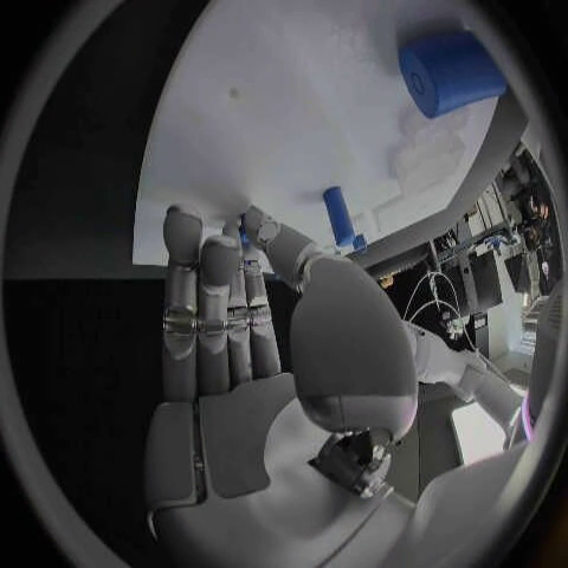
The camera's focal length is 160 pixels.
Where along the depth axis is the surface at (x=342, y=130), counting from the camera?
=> 3.1 inches
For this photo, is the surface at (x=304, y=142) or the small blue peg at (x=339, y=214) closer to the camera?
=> The surface at (x=304, y=142)
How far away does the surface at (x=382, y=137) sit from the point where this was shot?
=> 3.3 inches
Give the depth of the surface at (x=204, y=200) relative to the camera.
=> 4.1 inches
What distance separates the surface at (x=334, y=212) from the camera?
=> 4.5 inches
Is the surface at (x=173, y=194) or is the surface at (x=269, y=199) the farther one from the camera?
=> The surface at (x=269, y=199)
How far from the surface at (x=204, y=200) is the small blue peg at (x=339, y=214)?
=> 4.0 inches
